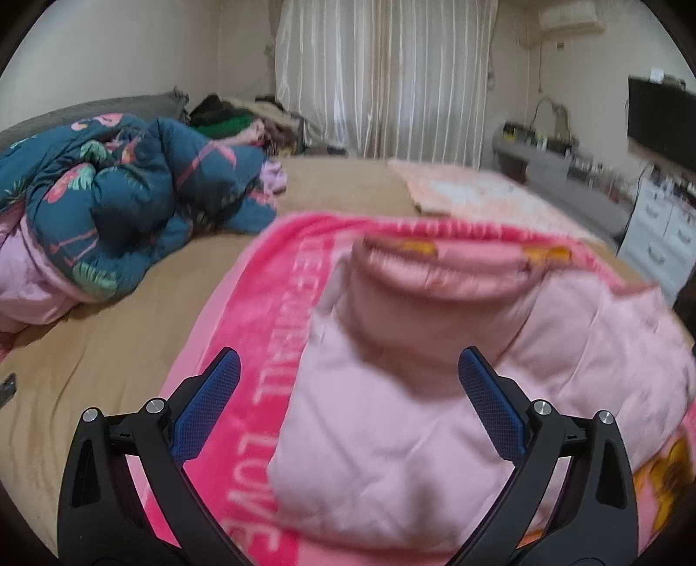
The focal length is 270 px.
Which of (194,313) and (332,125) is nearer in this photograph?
(194,313)

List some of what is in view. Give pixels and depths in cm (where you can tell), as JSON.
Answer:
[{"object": "pale pink quilted underside", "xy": [392, 414]}, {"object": "large pink blanket", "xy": [261, 305], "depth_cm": 40.0}, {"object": "peach mat", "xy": [457, 192], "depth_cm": 96.6}, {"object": "tan bed", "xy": [109, 348]}, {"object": "crumpled teal flamingo-print quilt", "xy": [131, 209], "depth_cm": 42.7}]

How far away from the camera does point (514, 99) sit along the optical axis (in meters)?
2.025

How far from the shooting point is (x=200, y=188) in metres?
0.546

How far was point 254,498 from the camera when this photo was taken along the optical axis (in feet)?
0.542

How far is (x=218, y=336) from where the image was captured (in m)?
0.344

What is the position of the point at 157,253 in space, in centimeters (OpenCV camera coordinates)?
(-45.5, -5.6, 52.3)

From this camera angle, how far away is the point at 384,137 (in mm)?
2331

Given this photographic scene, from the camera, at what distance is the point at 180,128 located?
47.3 centimetres

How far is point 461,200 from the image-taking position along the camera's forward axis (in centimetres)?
87.3

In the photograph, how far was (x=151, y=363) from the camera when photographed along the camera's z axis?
0.293 meters

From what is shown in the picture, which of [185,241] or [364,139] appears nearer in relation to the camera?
[185,241]

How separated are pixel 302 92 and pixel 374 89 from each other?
0.684 metres

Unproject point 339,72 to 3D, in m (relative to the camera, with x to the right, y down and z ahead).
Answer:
(-0.074, -1.926, 1.986)

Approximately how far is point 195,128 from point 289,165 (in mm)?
966

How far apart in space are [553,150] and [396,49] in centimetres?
172.3

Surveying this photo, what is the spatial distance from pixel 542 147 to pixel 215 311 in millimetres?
2858

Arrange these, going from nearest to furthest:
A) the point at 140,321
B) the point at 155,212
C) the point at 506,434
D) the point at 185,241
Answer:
1. the point at 506,434
2. the point at 140,321
3. the point at 155,212
4. the point at 185,241
